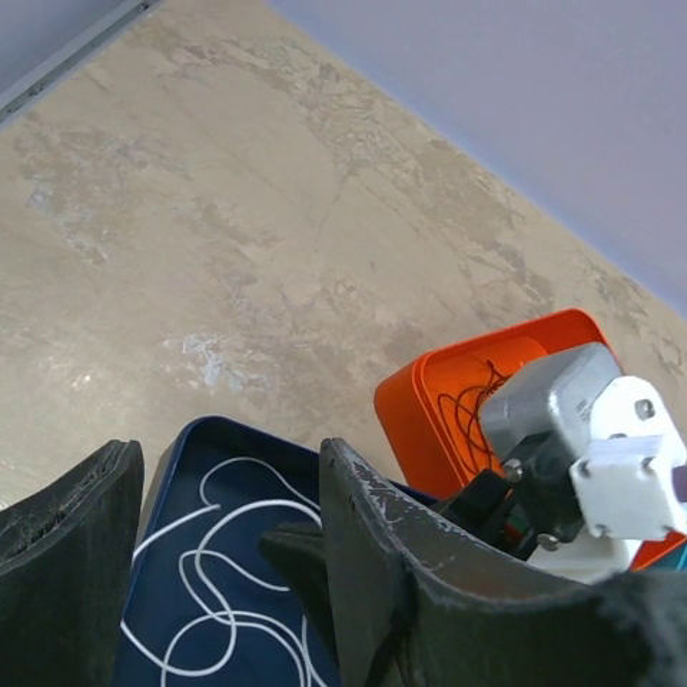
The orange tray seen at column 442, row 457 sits 0.285 metres from the gripper's fingertips.
